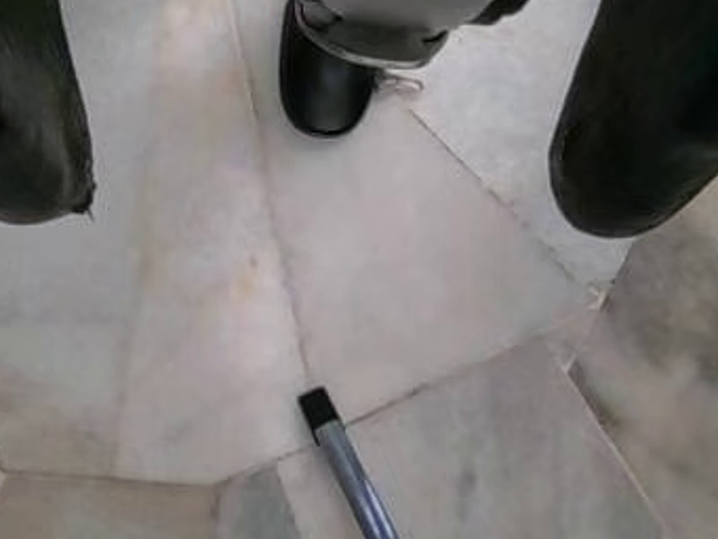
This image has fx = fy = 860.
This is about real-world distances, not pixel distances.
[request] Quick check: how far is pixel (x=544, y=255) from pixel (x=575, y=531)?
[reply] 21.5 cm
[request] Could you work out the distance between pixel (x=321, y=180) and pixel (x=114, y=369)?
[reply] 21.2 cm
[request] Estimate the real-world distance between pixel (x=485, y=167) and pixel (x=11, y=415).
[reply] 40.5 cm
